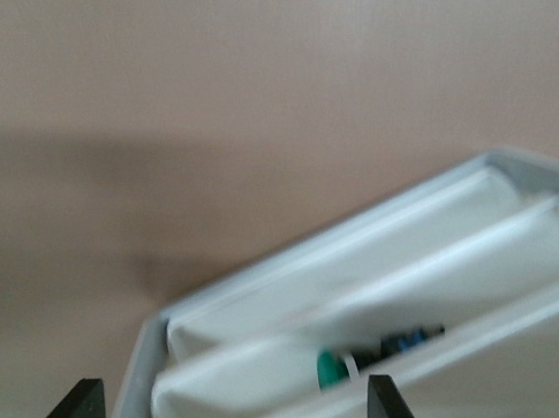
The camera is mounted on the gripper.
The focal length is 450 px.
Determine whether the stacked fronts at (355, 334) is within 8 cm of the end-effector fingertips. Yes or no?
No
